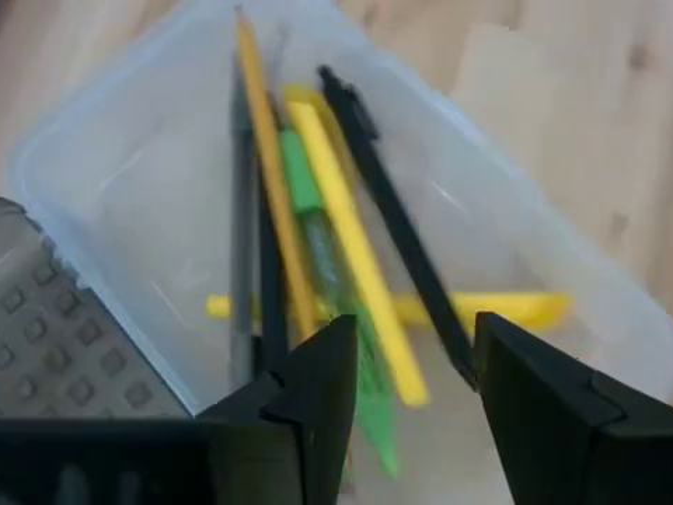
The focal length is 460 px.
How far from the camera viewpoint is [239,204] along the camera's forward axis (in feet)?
0.601

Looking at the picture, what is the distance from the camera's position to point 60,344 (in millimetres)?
198

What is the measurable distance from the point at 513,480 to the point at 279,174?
0.132m

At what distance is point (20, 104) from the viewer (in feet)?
0.738

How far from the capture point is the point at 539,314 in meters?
0.161

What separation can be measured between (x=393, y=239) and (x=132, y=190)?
0.114m

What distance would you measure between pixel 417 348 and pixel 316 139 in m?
0.091

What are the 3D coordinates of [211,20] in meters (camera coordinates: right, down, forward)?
(-0.049, -0.091, 0.184)

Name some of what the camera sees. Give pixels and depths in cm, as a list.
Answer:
- supply box (541, 253): 17.6 cm
- grey grid-textured lid (10, 337): 20.2 cm
- green marker (311, 211): 17.3 cm
- dark pen (389, 211): 17.1 cm

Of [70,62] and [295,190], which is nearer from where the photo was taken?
[295,190]

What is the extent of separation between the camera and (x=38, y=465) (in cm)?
3.7

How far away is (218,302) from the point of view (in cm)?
18.3

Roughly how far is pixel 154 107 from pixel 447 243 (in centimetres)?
13.4

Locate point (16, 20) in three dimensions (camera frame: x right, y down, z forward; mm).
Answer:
(-154, -112, 234)

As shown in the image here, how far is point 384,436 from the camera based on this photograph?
154 mm

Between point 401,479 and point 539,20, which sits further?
point 539,20

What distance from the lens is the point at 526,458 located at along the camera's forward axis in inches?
2.94

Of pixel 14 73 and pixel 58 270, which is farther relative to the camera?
pixel 14 73
